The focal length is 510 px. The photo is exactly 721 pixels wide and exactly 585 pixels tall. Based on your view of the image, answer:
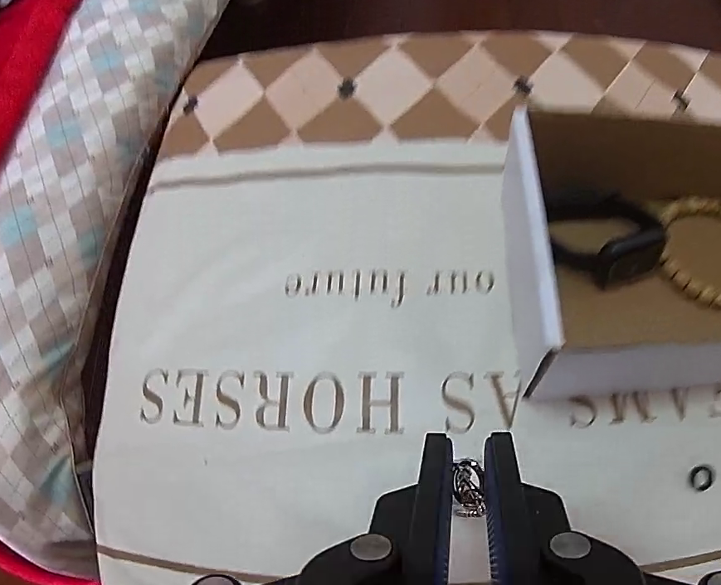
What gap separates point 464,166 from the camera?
0.292m

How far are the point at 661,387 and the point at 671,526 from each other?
0.070 metres

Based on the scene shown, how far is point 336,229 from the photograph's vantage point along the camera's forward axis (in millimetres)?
286

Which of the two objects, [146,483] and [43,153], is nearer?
[146,483]

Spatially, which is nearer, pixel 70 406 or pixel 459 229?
pixel 459 229

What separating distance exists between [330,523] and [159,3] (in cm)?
50.5

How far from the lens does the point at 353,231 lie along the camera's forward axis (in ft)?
0.928

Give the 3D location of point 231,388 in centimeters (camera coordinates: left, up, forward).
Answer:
(6.8, -4.8, 25.4)

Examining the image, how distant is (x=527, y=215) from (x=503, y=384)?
8.5 centimetres

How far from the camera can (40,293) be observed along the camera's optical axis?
1.017 ft

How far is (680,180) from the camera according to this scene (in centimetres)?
24.4

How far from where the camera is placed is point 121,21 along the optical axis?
0.418 meters

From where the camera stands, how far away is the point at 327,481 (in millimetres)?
227

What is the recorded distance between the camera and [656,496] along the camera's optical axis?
0.646 ft

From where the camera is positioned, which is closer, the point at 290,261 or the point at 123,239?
the point at 290,261

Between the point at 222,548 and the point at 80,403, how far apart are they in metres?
0.189

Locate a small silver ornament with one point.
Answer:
(470,485)

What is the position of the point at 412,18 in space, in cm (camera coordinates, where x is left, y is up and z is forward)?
(-9.4, 63.6, 105.8)
